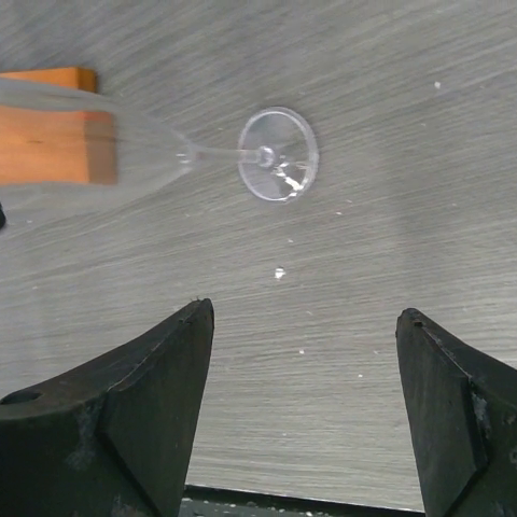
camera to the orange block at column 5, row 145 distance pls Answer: 0.422 metres.
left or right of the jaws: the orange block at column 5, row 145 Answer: Left.
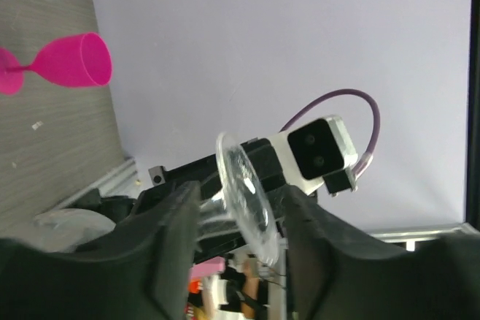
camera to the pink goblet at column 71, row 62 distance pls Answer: 0.453 metres.
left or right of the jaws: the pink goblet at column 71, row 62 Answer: Left.
